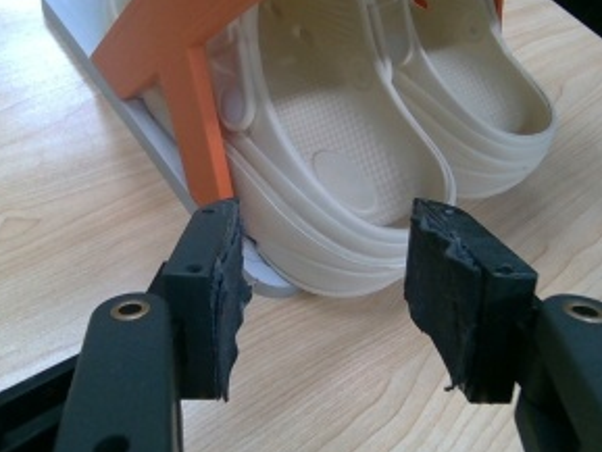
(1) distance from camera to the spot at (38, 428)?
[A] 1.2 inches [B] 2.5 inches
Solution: B
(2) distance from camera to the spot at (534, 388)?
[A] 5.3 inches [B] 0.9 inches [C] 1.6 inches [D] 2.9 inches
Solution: D
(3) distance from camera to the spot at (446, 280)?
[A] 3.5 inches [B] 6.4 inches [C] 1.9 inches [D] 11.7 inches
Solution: A
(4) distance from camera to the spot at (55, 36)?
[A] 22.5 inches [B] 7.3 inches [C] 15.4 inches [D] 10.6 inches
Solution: D
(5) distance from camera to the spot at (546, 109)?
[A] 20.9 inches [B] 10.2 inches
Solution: B
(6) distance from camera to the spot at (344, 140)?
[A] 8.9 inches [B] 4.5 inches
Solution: A
